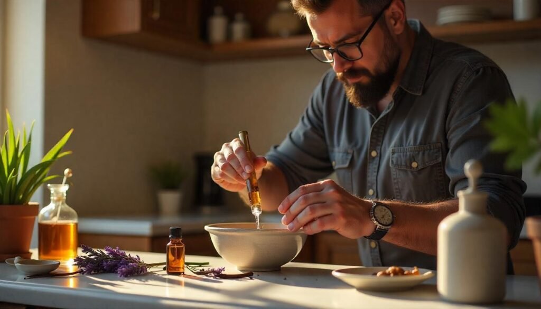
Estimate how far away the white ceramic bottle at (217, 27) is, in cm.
380.3
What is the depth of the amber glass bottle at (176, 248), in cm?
146.1
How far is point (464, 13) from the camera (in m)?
3.158
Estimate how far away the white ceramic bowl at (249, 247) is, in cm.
146.7
